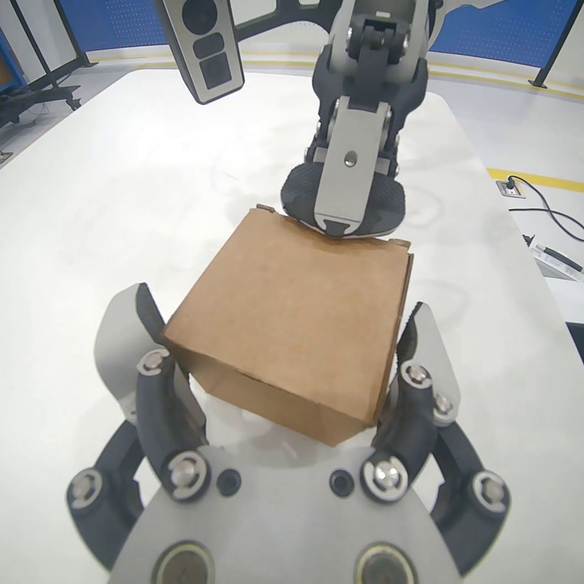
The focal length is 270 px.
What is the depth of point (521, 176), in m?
1.331
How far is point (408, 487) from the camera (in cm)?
5.7
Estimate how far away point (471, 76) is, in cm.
220.3
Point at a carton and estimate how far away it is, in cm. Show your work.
Position in the image: (305, 288)
Endpoints: (184, 298), (393, 349)
Apparent size = √((393 − 184)² + (349 − 298)²) = 215 px
Physical size ≈ 8.7 cm
Depth = focal length × physical size ÷ apparent size = 270 × 8.7 ÷ 215 = 10.9 cm
